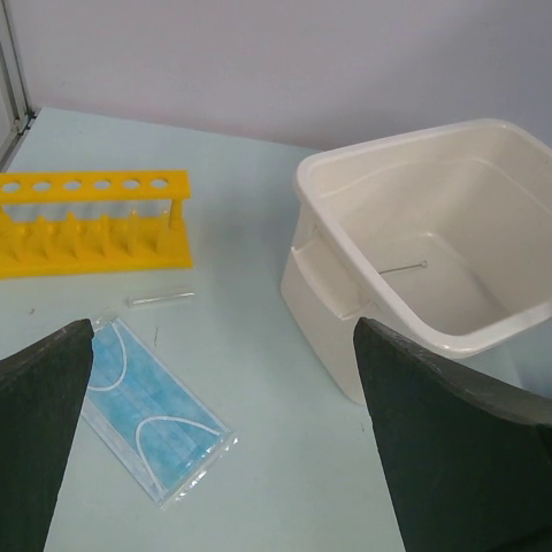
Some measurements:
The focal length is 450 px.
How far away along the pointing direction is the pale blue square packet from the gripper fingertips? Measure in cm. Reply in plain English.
7.6 cm.
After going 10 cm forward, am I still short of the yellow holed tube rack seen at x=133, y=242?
Yes
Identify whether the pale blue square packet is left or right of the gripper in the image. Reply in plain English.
From what I can see, left.
